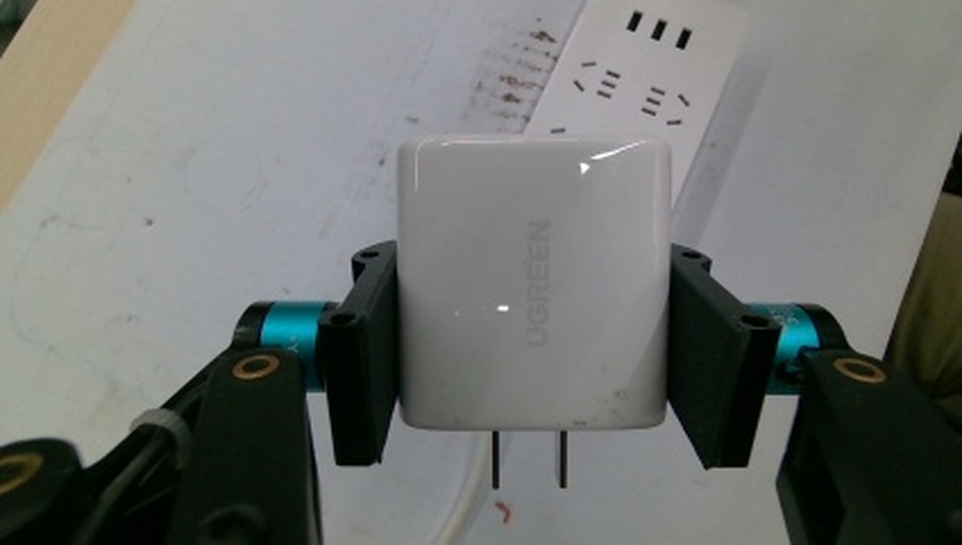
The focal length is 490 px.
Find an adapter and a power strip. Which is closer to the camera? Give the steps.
Adapter: pixel (532, 212), depth ≈ 7.7 cm
Power strip: pixel (636, 85), depth ≈ 26.1 cm
Comparison: 7.7 < 26.1
Closer to the camera: adapter
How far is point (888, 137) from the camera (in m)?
0.28
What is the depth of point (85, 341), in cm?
28.9
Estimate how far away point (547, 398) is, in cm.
8.5
